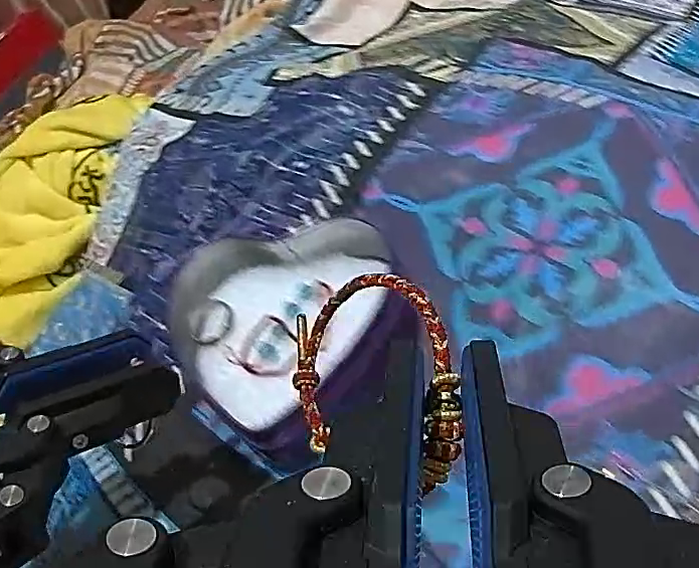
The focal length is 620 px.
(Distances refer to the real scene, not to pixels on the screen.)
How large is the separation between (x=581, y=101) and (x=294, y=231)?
15.7 cm

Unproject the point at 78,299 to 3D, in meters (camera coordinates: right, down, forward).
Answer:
(-0.206, 0.016, 0.441)

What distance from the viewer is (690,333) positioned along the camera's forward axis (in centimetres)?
20.4

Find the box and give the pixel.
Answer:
(290, 329)

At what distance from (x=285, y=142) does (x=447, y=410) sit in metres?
0.251

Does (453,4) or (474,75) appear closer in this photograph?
(474,75)

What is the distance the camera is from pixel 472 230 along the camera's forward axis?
0.265 m

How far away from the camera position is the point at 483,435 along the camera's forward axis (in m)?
0.090

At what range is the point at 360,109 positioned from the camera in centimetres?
33.3

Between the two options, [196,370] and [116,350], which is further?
[196,370]

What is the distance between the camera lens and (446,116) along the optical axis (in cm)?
30.6

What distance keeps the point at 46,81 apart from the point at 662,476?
3.339ft

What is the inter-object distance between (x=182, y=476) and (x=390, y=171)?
0.171m

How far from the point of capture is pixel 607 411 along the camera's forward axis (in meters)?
0.210

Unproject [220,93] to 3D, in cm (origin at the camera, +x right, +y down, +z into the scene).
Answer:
(-10.1, -14.3, 45.5)

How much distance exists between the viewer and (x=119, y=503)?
244 millimetres

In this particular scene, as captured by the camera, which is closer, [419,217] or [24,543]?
[24,543]

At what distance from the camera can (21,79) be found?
1078 mm
